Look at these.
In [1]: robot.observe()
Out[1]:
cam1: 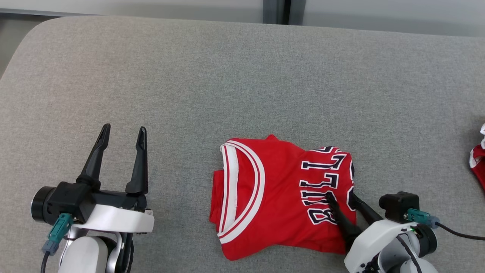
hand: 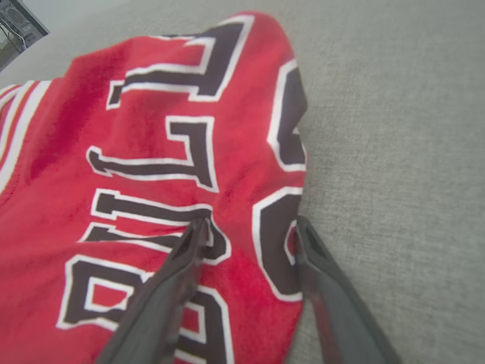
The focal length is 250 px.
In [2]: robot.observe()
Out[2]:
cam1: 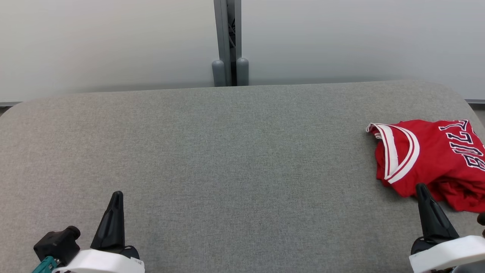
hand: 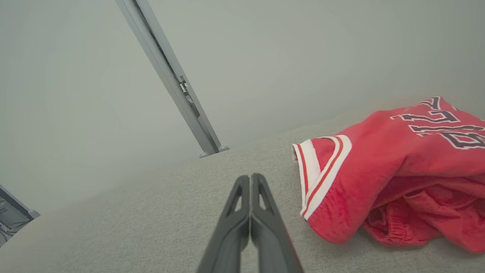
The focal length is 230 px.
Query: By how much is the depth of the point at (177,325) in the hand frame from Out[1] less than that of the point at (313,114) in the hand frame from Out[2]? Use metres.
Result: 0.647 m.
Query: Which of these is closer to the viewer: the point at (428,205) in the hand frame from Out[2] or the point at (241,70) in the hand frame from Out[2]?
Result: The point at (428,205) in the hand frame from Out[2].
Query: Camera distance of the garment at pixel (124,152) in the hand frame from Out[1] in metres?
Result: 0.100 m.
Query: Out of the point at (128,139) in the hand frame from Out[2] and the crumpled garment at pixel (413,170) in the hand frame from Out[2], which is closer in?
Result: The crumpled garment at pixel (413,170) in the hand frame from Out[2].
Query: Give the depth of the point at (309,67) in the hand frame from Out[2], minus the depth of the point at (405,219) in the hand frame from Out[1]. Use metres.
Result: 0.575 m.
